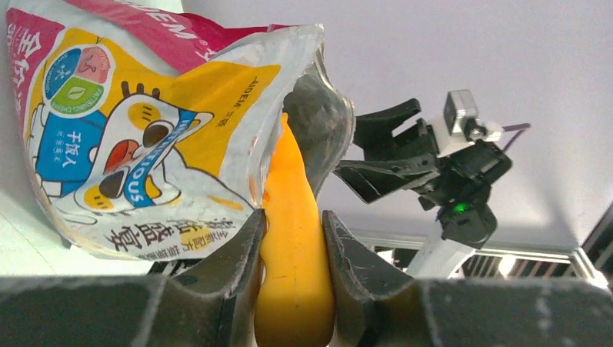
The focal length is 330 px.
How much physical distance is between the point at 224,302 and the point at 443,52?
0.684 metres

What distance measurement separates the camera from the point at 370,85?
2.284 ft

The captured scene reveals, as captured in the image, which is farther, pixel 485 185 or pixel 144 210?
pixel 485 185

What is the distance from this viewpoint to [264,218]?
0.425 feet

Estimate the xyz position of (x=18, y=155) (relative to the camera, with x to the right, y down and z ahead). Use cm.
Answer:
(-27.6, -1.7, 30.9)

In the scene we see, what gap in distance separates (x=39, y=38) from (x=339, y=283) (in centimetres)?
31.9

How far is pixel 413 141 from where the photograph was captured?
0.424 m

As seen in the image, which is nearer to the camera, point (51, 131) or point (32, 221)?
point (51, 131)

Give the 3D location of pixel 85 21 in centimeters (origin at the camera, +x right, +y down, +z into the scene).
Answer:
(-17.7, -12.1, 26.0)

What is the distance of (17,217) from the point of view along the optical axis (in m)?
0.312

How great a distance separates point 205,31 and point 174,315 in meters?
0.323

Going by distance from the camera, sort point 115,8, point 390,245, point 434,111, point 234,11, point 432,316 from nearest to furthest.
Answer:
point 432,316, point 115,8, point 234,11, point 434,111, point 390,245

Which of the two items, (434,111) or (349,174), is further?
(434,111)

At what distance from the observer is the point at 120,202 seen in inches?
8.69

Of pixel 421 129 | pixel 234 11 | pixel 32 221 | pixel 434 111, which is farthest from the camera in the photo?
pixel 434 111

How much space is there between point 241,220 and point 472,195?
34.9 centimetres

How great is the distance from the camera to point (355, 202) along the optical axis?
0.917 meters

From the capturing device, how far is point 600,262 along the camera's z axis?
2281 mm

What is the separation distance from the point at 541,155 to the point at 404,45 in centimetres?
40.4

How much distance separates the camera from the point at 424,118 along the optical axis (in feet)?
2.360

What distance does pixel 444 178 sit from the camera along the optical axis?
452 mm

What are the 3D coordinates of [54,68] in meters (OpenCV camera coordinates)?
(-0.192, -0.080, 0.248)
